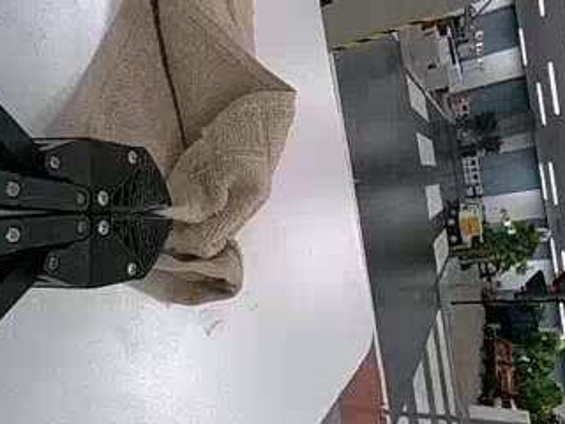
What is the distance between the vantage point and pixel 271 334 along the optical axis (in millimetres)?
327

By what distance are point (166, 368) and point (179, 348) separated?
14 mm

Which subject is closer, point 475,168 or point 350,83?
point 350,83

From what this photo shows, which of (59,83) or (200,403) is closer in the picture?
(59,83)

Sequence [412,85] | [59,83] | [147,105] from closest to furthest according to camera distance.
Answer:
[59,83] → [147,105] → [412,85]

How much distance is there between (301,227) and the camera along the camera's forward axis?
396 mm

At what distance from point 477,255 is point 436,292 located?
2.446 m

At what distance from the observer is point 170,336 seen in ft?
0.792

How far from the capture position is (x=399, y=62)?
19.305 ft

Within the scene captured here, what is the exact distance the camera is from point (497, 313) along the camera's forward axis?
1129.0 centimetres

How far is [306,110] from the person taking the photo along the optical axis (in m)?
0.446

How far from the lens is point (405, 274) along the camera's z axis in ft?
14.185

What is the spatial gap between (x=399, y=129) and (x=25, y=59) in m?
5.369

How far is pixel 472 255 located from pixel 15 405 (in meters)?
8.590

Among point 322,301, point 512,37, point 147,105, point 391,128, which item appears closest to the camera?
point 147,105

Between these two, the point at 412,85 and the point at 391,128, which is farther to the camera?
the point at 412,85

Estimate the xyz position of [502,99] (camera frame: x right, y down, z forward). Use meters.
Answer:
(7.395, -3.772, 12.484)

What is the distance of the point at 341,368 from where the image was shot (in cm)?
42.8

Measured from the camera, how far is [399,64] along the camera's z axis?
5864 millimetres

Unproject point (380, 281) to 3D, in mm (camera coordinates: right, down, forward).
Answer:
(895, 636, 3461)

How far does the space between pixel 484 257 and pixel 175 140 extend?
8576 millimetres

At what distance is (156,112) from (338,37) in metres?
2.649

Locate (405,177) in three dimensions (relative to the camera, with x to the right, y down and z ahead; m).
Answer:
(1.644, -0.460, 5.059)
